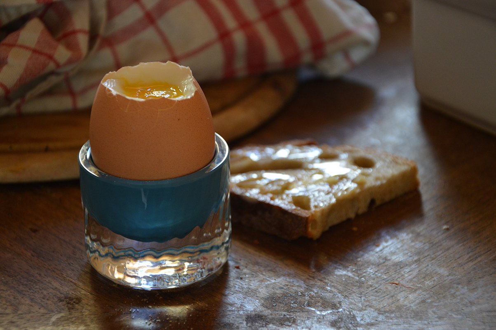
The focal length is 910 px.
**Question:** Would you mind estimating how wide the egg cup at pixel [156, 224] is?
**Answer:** 52 mm.

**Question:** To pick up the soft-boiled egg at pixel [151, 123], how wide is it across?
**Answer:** 42 mm.

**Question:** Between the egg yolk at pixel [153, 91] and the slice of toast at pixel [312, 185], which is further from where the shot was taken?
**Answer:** The slice of toast.

